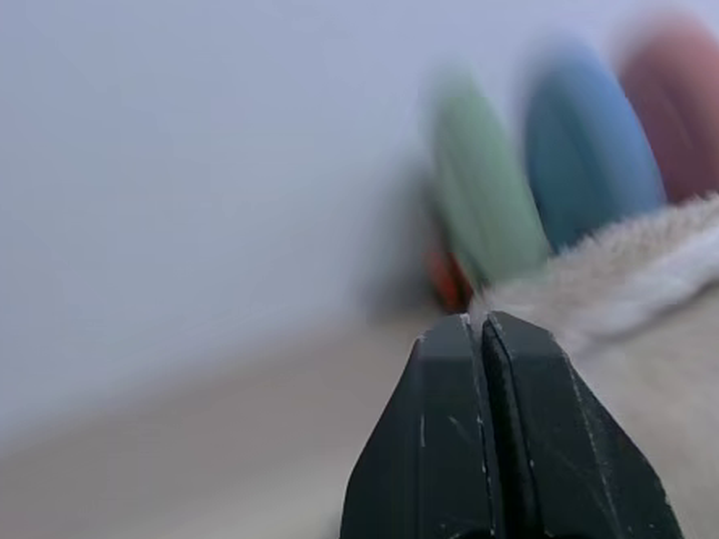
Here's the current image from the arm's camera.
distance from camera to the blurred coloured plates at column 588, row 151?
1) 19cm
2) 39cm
2) 39cm
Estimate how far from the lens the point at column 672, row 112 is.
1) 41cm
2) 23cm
1) 41cm
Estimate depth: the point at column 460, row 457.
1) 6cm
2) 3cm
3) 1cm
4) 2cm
1) 6cm
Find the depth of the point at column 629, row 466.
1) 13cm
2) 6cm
2) 6cm
